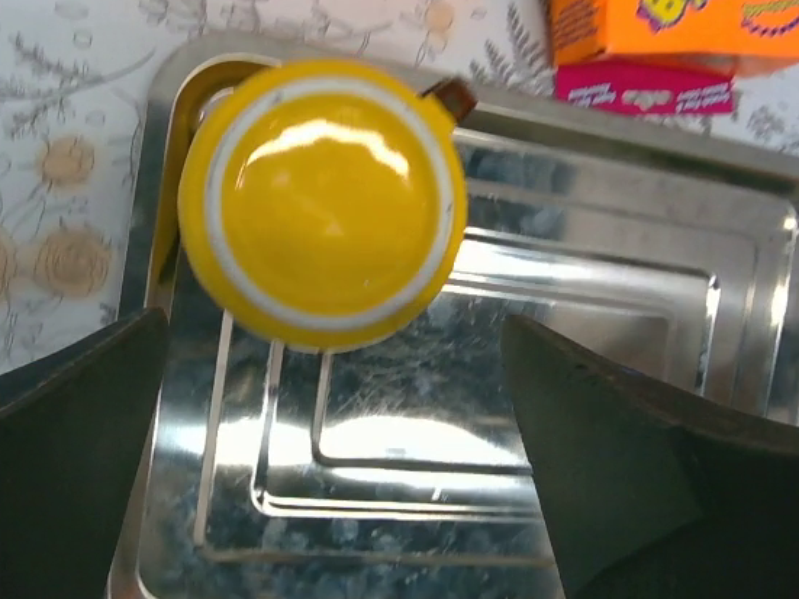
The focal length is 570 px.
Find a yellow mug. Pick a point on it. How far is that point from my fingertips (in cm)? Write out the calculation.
Where the fingertips would meet: pixel (332, 325), depth ~ 14.9 cm
Yellow mug: pixel (322, 222), depth ~ 15.6 cm
Forward = object depth - fingertip depth = 15.6 - 14.9 = 0.7 cm
Right of the fingertips ~ -0.3 cm
Down from the fingertips ~ -2.7 cm
Straight-line distance = sqrt(forward**2 + right**2 + down**2) = sqrt(0.7**2 + (-0.3)**2 + (-2.7)**2) = 2.8 cm
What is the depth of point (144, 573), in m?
0.235
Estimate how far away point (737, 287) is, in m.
0.292
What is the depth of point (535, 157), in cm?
26.2
